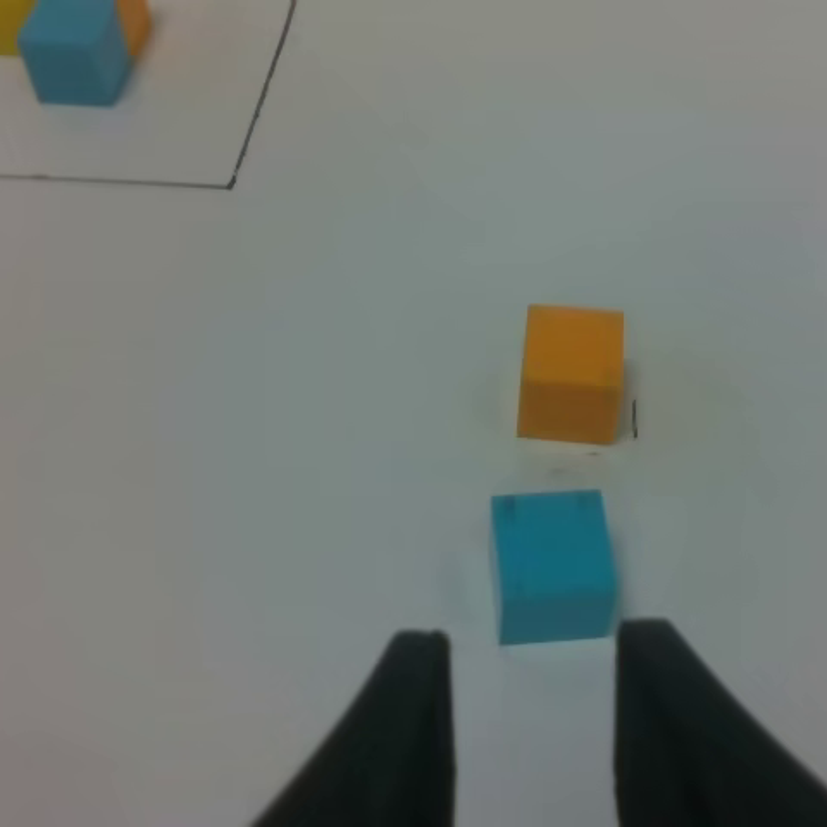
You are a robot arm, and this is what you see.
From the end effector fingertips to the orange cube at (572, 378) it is 28.8 centimeters.
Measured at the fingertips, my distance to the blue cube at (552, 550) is 24.1 centimeters.
